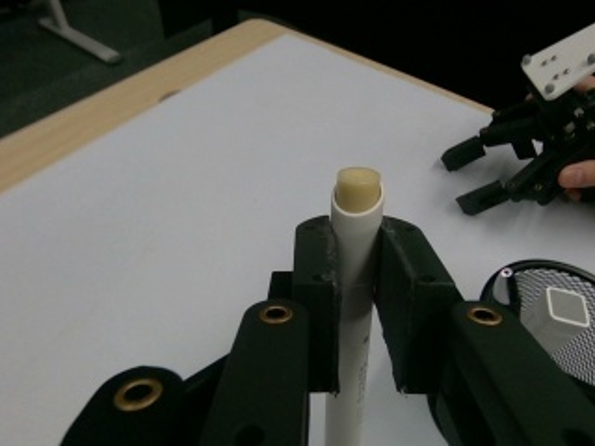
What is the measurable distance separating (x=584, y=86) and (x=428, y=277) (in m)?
0.35

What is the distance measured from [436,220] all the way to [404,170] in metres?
0.07

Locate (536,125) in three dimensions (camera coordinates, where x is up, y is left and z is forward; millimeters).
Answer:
(88, -214, 348)

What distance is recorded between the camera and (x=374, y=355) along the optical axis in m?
0.28

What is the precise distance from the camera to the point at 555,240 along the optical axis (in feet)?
1.15

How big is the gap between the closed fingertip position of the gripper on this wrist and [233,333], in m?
0.19

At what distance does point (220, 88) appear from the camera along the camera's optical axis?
478 millimetres

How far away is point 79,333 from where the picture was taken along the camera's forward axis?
0.28 m

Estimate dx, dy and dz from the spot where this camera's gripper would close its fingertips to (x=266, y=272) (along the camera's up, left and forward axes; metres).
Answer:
(-0.031, 0.039, 0.203)

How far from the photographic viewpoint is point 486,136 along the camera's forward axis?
0.38m

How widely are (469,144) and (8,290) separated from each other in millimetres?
402

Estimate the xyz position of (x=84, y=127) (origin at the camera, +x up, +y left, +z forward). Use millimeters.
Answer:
(104, 231, 452)

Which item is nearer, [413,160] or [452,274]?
[452,274]

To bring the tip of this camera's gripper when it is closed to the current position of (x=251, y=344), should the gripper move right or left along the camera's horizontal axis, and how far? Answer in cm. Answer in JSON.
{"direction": "left", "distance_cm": 2.3}

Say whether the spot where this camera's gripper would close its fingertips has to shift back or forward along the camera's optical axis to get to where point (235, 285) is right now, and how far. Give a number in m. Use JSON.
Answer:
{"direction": "forward", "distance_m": 0.194}

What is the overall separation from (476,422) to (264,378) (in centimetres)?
3.5

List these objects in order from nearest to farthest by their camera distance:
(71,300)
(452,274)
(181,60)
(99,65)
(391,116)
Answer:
(71,300) → (452,274) → (391,116) → (181,60) → (99,65)

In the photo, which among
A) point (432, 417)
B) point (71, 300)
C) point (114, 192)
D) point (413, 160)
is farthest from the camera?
point (413, 160)

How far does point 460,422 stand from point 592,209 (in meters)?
0.41

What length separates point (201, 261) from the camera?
32.0cm

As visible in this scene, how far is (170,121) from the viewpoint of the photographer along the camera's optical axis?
433mm

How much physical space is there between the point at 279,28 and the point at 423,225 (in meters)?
0.43

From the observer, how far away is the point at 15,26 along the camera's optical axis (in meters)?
1.95

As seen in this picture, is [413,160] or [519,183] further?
[413,160]

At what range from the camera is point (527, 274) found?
21.2 centimetres

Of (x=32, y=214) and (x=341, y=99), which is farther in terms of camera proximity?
(x=341, y=99)

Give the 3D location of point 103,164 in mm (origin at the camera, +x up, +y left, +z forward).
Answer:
(54, 180, 384)
